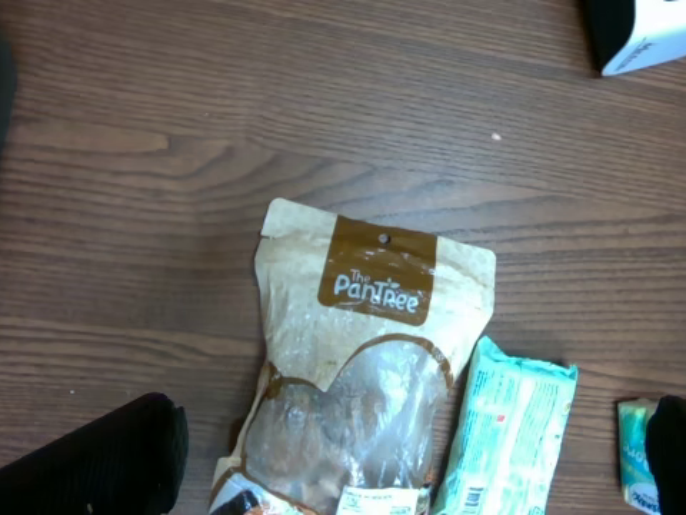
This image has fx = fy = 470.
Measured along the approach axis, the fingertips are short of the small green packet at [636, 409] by 18.0 centimeters.
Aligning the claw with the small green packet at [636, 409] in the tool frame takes 16.9 centimeters to the right and 17.2 centimeters down.
